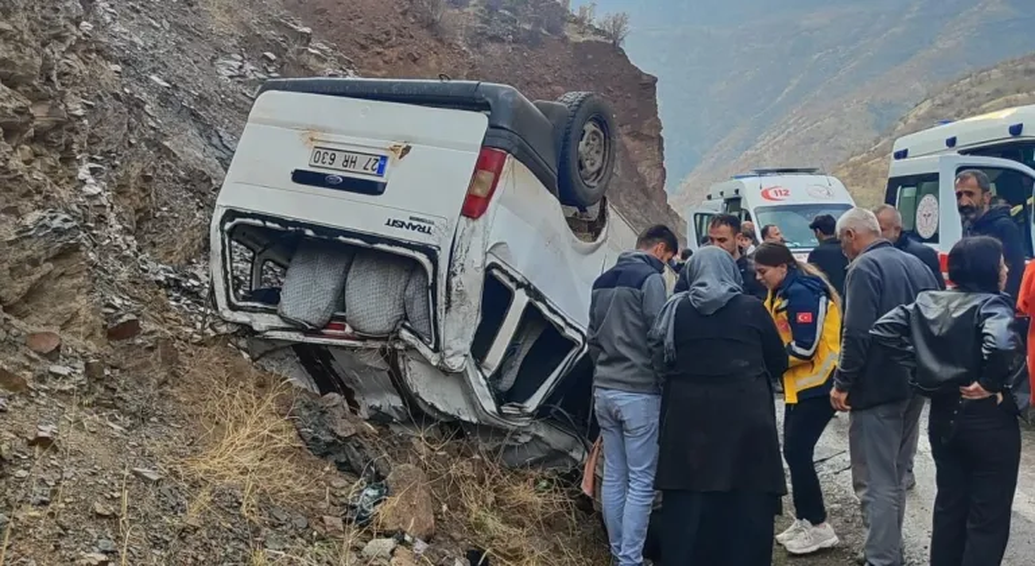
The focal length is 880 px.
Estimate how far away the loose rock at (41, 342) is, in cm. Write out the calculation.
Edges: (25, 341), (61, 341)
Physical size: about 14.7 cm
Apparent size = 61 - 25 = 36 px
Distance from the camera = focal length * physical size / apparent size = 880 * 14.7 / 36 = 359.3 cm
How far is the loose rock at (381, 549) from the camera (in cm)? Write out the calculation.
Edges: (363, 547), (396, 547)
Physical size: about 12.6 cm
Apparent size = 396 - 363 = 33 px
Distance from the camera = focal length * physical size / apparent size = 880 * 12.6 / 33 = 336.0 cm
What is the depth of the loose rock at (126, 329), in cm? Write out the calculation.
Edges: (107, 328), (141, 328)
Physical size: about 16.1 cm
Apparent size = 141 - 107 = 34 px
Distance from the camera = focal length * physical size / apparent size = 880 * 16.1 / 34 = 416.7 cm
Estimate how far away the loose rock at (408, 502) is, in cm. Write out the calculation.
Edges: (409, 463), (409, 536)
Physical size: about 30.1 cm
Apparent size = 536 - 463 = 73 px
Distance from the camera = focal length * physical size / apparent size = 880 * 30.1 / 73 = 362.8 cm
